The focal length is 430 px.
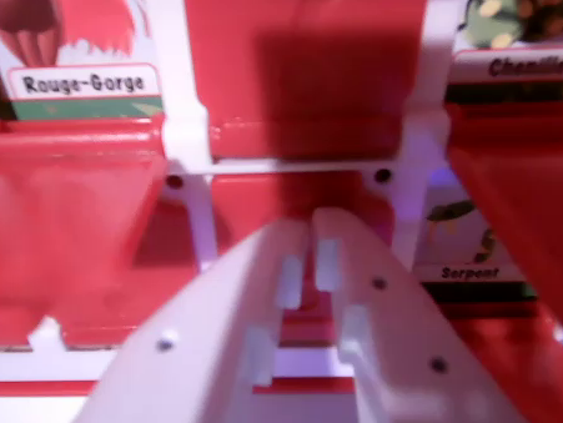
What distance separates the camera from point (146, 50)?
5.9cm

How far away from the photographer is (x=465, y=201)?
7.6cm

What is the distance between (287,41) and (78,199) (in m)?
0.03

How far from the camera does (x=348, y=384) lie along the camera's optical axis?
0.09 m

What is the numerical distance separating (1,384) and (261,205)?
7.3 centimetres

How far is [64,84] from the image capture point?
2.42 inches

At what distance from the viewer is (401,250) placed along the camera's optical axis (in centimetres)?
7.3

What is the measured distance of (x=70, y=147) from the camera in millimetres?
60

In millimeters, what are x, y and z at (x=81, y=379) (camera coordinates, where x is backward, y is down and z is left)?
(-91, 35, 41)

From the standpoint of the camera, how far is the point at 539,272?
0.04 m

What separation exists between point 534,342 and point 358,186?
0.149ft

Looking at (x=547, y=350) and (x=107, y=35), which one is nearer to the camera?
(x=107, y=35)

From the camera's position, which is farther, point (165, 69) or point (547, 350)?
point (547, 350)

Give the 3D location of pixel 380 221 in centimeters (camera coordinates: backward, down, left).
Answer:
(-6.9, 0.2, -1.6)

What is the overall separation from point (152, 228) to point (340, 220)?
0.03 m

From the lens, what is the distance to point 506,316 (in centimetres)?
8.6

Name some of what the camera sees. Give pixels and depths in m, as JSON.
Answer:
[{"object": "game board", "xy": [190, 139], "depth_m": 0.059}, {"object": "small card", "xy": [471, 245], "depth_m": 0.081}]
